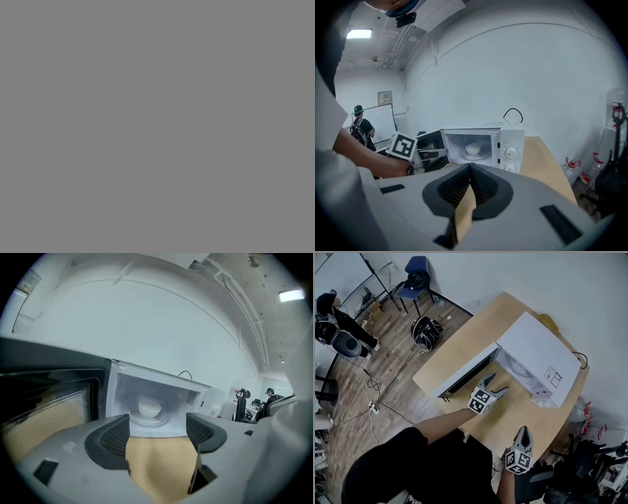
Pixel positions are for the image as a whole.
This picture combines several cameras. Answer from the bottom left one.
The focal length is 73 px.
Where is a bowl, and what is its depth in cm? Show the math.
Pixel: (149, 409)
Opposite edges: (139, 409), (161, 409)
Span in pixels = 161 - 139 = 22 px
True span: about 8.4 cm
Distance = focal length * true span / span in pixels = 73 * 8.4 / 22 = 27.9 cm
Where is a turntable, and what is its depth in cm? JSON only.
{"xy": [146, 421], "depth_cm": 24.6}
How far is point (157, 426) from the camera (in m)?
0.24
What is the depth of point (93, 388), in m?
0.11
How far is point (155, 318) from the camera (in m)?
0.64
